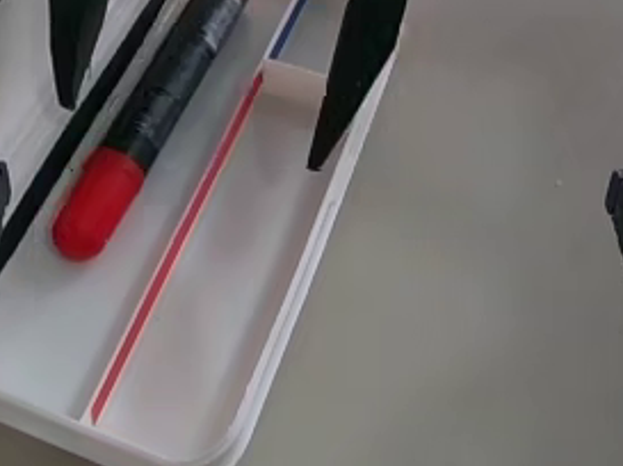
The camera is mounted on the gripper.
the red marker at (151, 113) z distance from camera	28 centimeters.
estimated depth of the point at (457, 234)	27 centimeters.
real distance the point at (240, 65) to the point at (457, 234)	9 centimeters.
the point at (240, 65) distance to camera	30 centimeters.
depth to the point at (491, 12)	32 centimeters.
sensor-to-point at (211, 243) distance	27 centimeters.
